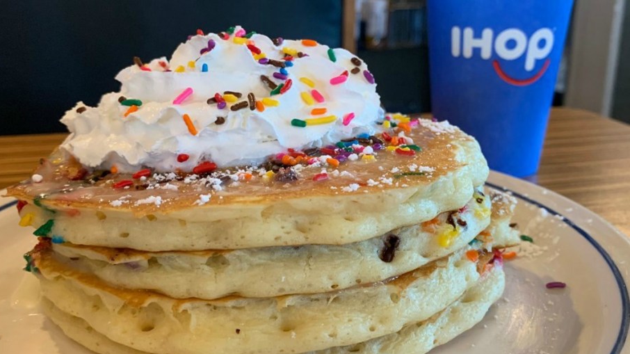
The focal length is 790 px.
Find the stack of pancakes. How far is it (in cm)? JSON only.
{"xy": [272, 259], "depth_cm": 21.2}
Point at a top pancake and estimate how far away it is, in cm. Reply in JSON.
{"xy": [256, 199], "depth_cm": 20.1}
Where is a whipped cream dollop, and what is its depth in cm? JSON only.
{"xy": [235, 120], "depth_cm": 23.2}
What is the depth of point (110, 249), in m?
0.22
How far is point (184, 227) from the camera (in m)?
0.21
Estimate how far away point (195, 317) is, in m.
0.21
